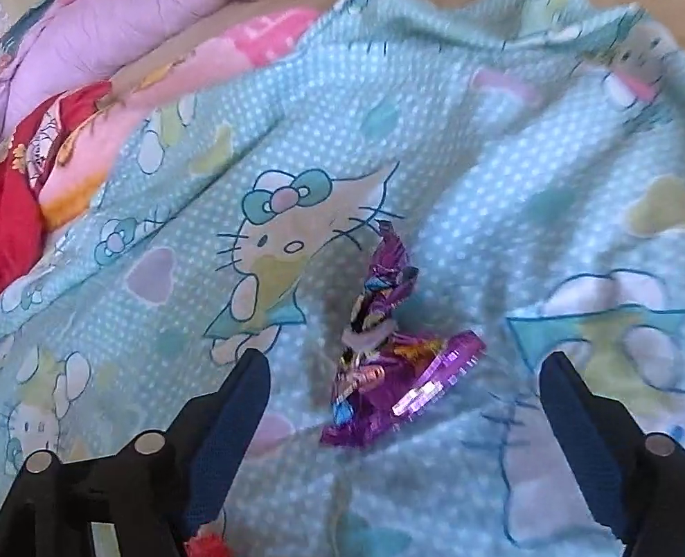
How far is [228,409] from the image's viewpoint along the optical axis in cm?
9.1

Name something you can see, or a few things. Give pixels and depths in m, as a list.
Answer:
- crumpled purple wrapper (388, 368): 0.144 m

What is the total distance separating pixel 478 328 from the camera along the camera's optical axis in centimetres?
15.3

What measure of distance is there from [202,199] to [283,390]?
125 mm

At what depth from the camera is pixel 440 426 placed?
0.464 feet

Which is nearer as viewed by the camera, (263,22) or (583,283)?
(583,283)

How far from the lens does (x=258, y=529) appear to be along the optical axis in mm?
149

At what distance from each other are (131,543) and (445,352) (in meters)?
0.112

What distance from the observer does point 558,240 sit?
0.151 metres

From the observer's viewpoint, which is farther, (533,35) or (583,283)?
(533,35)

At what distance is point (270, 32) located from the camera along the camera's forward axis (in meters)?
0.366

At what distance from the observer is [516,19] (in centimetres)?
21.5

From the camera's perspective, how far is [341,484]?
0.478 ft

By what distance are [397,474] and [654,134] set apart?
18.3 cm

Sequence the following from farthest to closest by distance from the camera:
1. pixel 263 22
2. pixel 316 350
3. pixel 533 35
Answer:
1. pixel 263 22
2. pixel 533 35
3. pixel 316 350

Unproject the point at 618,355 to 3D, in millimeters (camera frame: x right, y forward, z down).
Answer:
(94, 123, 28)

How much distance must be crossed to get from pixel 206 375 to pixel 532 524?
0.156 meters

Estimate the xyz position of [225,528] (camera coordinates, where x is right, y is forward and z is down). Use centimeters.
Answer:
(-5.4, 15.5, 10.7)
